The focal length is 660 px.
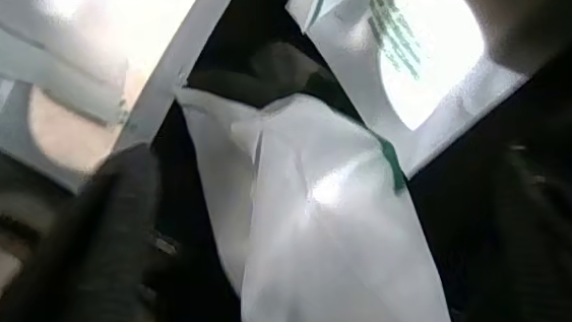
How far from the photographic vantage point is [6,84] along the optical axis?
0.584 feet

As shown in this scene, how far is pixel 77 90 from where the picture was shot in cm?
17.9

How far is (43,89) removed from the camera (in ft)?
0.590

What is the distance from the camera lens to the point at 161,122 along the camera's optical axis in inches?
7.08

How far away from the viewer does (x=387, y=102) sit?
0.157 metres

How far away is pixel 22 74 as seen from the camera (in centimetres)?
17.9

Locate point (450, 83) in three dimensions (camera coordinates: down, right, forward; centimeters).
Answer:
(-1.8, 3.8, 15.5)

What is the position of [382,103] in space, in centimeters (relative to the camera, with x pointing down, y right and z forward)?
(-1.4, 2.3, 15.8)

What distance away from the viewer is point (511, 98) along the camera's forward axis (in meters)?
0.157

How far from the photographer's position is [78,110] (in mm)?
180

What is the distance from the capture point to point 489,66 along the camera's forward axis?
0.504 feet

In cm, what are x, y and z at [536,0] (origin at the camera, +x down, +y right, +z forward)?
(-3.5, 5.5, 14.7)
